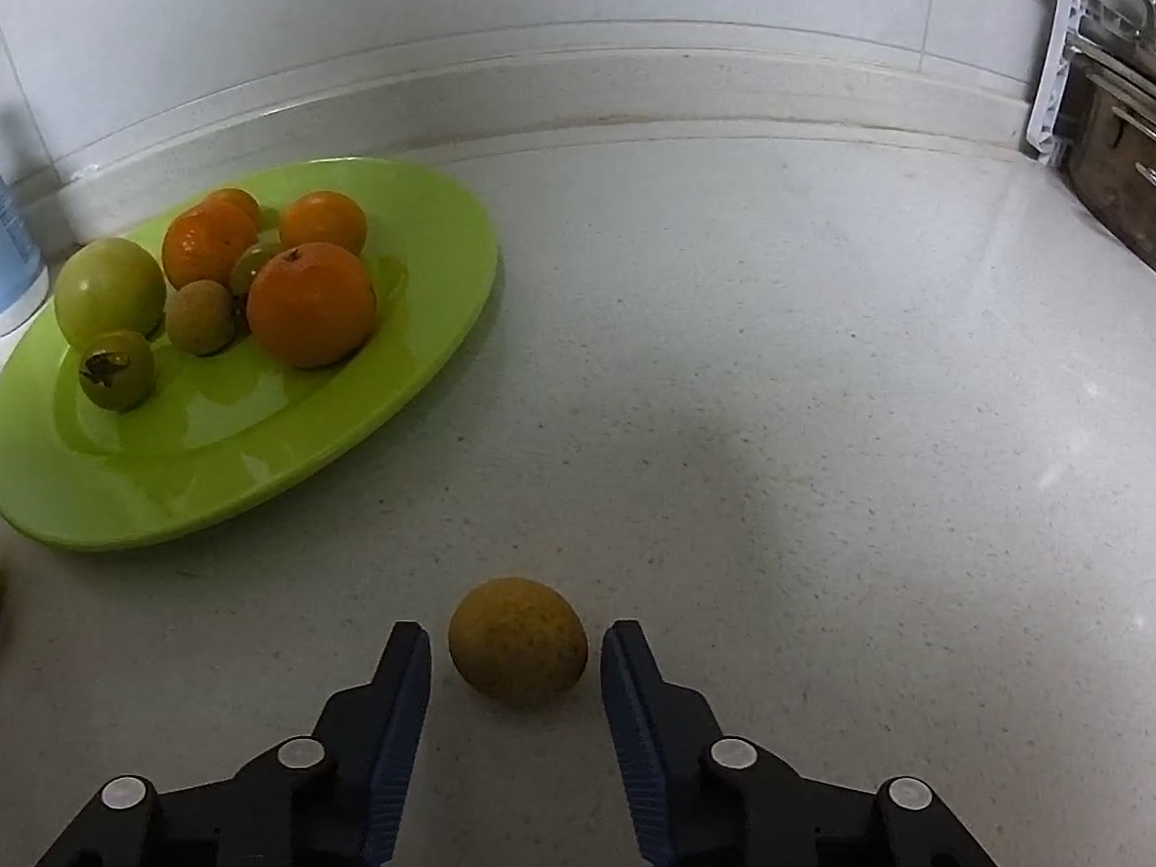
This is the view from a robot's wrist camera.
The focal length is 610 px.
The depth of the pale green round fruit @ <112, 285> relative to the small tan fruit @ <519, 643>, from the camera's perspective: farther.
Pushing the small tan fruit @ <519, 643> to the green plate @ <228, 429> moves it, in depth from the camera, farther
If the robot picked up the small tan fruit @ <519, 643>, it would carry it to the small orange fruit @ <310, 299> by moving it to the left in the frame.
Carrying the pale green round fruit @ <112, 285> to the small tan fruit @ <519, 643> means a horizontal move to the right in the frame.
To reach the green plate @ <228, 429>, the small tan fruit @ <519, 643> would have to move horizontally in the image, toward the left.
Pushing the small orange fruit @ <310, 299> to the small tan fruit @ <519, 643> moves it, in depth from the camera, closer
